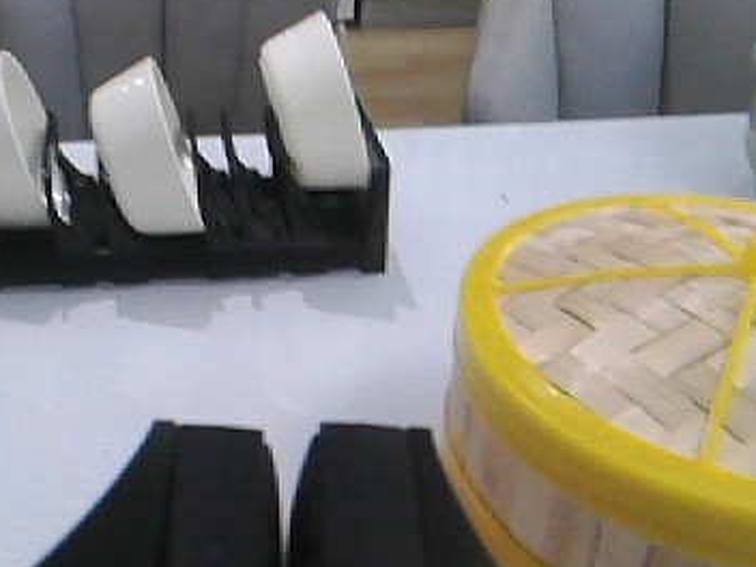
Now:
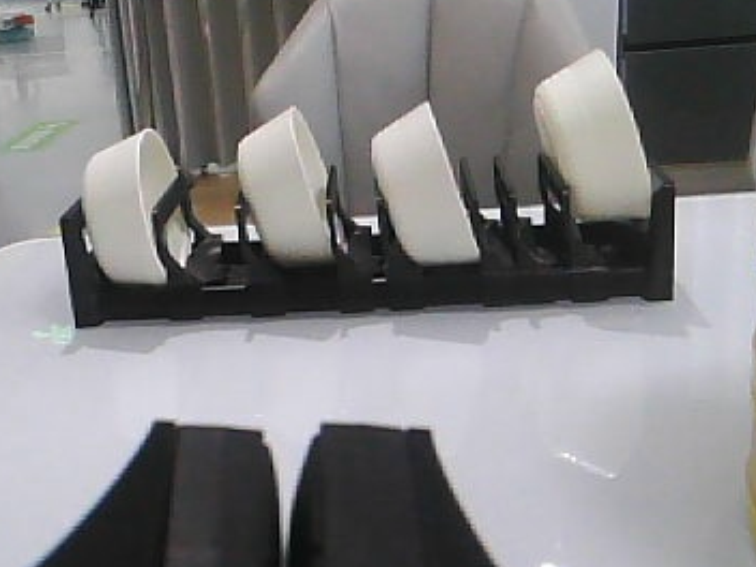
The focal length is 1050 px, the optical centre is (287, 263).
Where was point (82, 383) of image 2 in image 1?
out of view
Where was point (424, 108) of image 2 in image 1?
[146, 63]
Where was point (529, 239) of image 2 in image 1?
[255, 197]
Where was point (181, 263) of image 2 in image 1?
out of view
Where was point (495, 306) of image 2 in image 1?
[218, 278]
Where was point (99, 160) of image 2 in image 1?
out of view
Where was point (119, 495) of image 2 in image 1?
on the gripper
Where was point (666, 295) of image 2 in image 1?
[380, 266]
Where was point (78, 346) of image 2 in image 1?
out of view
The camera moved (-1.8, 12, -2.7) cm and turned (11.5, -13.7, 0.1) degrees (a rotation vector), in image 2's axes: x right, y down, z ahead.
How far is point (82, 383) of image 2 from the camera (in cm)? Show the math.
In image 1: out of view, so can't triangulate
Estimated depth ≈ 64.7 cm
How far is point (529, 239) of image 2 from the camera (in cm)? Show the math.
In image 1: (255, 197)
Lens distortion: small
With the camera's turn undone = (255, 197) rotated by (-11.5, 13.7, -0.1) degrees = (511, 410)
Disparity in y = 410 - 239 = 171 px
Pixels from centre = 410 - 263 = 147 px
Depth = (focal length · move down - pixels from centre · move ahead) / disparity = (1050 · 12 - 147 · (-2.7)) / 171 = (12600 - (-396.9)) / 171 = 12996.9 / 171 = 76.0 cm
